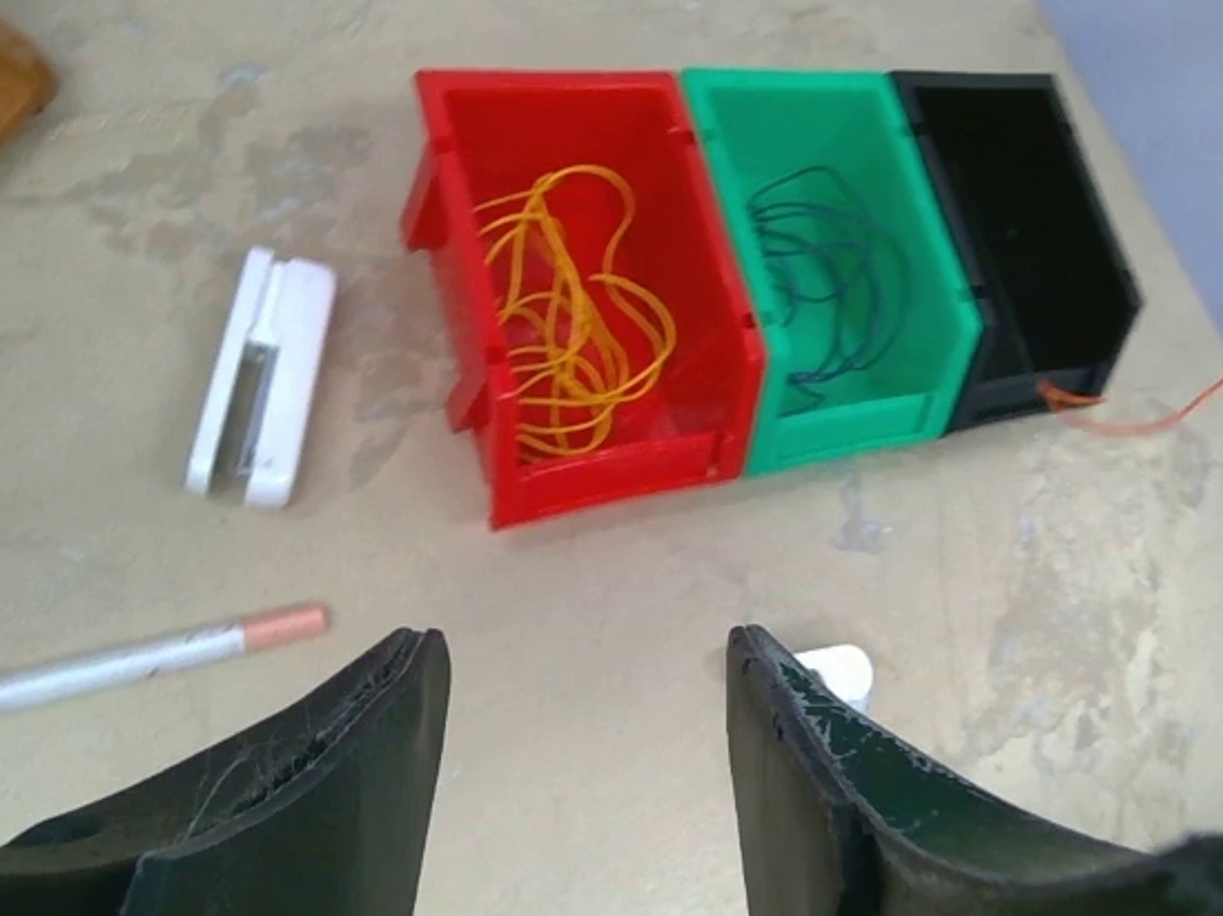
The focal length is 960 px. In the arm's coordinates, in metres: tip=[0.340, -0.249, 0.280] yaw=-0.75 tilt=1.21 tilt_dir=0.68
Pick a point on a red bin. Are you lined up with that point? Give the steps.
Red bin: pixel (517, 125)
Spot straight below the gripper: (366, 762)
Offset right in the picture ~ 0.027 m
Offset up in the picture ~ 0.257 m
Picture right, in the arm's axes = (cos(yaw), sin(yaw)) = (cos(-0.75), sin(-0.75)) = (0.732, -0.682)
Picture up, in the arm's axes = (-sin(yaw), cos(yaw)) = (0.682, 0.732)
Move = offset right * picture right + offset up * picture up = 0.027 * (0.732, -0.682) + 0.257 * (0.682, 0.732) = (0.195, 0.170) m
New position = tip + move = (0.340, -0.249) + (0.195, 0.170) = (0.535, -0.079) m
Length of the move = sqrt(0.195**2 + 0.170**2) = 0.259 m
Lined up (within 0.02 m)? 0.259 >= 0.02, so no
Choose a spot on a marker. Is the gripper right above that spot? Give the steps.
Marker: pixel (18, 689)
Spot straight below the gripper: (366, 762)
Offset right in the picture ~ -0.122 m
Offset up in the picture ~ 0.019 m
Picture right, in the arm's axes = (cos(yaw), sin(yaw)) = (cos(-0.75), sin(-0.75)) = (0.732, -0.682)
Picture up, in the arm's axes = (-sin(yaw), cos(yaw)) = (0.682, 0.732)
Move = offset right * picture right + offset up * picture up = -0.122 * (0.732, -0.682) + 0.019 * (0.682, 0.732) = (-0.076, 0.097) m
New position = tip + move = (0.340, -0.249) + (-0.076, 0.097) = (0.264, -0.152) m
Length of the move = sqrt((-0.076)**2 + 0.097**2) = 0.123 m
Lined up (within 0.02 m)? 0.123 >= 0.02, so no
